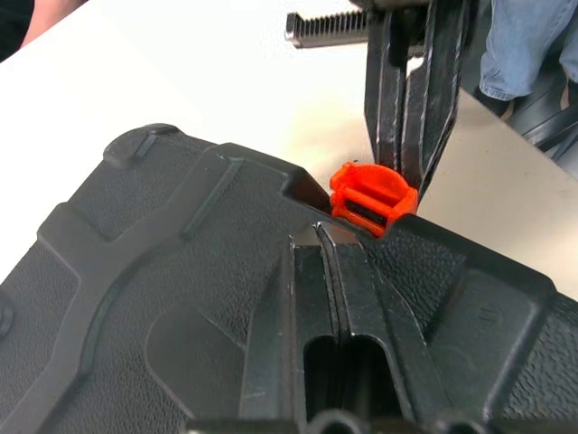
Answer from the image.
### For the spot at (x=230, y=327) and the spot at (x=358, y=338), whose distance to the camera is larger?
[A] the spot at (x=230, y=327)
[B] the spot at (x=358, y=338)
[A] the spot at (x=230, y=327)

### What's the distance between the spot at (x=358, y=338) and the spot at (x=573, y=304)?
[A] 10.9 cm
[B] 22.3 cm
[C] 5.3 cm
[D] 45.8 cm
[C] 5.3 cm

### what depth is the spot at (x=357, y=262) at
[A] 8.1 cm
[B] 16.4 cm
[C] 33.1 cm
[A] 8.1 cm

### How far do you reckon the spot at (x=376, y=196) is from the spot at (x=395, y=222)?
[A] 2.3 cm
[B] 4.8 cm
[A] 2.3 cm

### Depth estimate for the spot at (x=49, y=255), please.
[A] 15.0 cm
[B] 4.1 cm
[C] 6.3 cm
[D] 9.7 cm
[A] 15.0 cm

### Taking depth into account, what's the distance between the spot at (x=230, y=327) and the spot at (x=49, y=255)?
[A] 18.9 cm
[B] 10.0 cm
[B] 10.0 cm

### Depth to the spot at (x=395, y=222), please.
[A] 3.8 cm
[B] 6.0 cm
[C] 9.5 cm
[C] 9.5 cm

